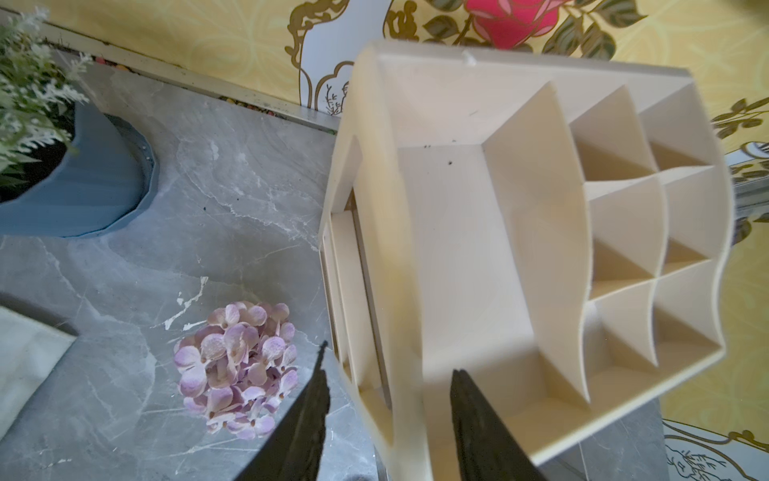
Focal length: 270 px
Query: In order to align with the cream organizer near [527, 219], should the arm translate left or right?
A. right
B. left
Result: A.
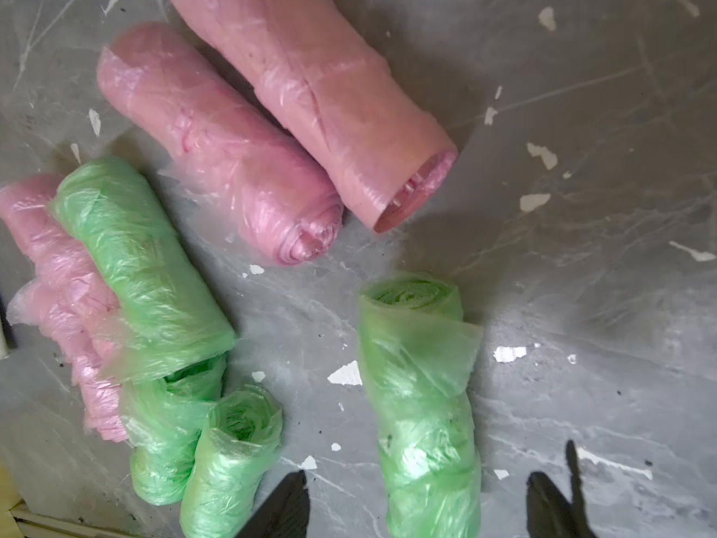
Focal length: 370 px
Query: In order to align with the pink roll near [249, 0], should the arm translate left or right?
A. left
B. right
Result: A.
